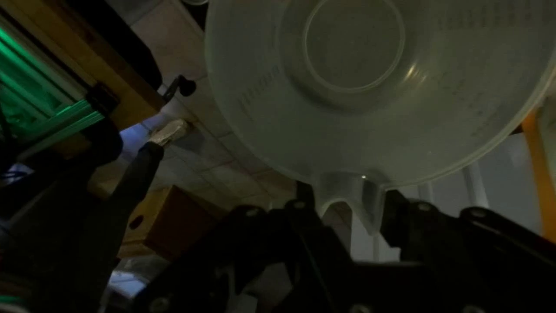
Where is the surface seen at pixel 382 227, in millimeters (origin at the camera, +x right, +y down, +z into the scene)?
(48, 33, 150)

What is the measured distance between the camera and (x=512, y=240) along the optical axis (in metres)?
0.104

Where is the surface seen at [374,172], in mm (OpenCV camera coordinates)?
(49, 8, 166)

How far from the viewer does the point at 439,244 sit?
0.095 meters

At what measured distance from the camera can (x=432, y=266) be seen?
87mm

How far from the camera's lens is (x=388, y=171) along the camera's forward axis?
0.164 metres

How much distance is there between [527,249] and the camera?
0.100 meters

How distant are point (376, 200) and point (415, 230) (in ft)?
0.127

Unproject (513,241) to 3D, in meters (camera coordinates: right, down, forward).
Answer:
(0.076, 0.027, 0.104)

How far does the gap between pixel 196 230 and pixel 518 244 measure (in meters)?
2.060

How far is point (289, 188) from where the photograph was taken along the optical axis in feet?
5.732

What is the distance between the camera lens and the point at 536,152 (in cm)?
28.6

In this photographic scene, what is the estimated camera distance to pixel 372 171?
170mm

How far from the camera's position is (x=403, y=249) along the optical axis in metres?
0.128
